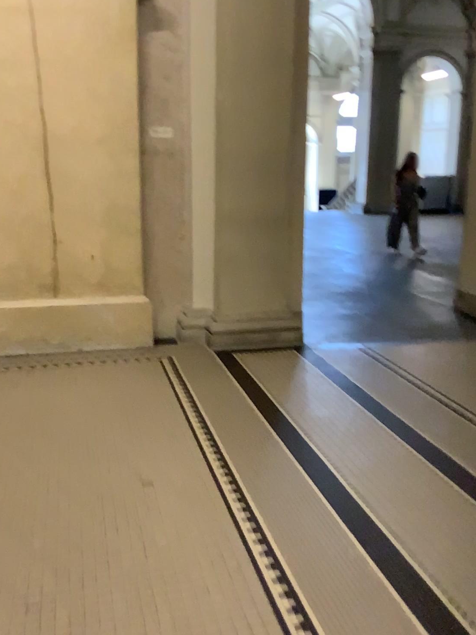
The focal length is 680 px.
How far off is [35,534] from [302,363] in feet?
8.37

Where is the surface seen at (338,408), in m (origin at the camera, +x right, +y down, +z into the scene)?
(0.58, 0.52, 3.92)

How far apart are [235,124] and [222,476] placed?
2.78 meters

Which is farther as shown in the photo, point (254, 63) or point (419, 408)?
point (254, 63)

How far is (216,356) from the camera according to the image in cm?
488

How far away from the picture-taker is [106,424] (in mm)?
3651

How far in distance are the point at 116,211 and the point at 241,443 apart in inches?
88.7

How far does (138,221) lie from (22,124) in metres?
1.03

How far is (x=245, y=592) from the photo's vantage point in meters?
2.25

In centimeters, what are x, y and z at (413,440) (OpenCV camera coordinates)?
(89, 63, 348)

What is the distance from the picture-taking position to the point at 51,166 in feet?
15.6

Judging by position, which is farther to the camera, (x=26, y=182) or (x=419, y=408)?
(x=26, y=182)

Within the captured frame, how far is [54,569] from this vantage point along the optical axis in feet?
7.76

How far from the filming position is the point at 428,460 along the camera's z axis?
326 cm

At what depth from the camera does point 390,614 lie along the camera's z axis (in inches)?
85.0

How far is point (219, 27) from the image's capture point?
4722 mm

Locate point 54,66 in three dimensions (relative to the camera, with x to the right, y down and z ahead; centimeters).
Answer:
(-126, -172, 462)

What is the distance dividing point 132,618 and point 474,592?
1.11 m

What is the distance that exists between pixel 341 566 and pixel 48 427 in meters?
1.84

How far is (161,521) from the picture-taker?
2679 mm
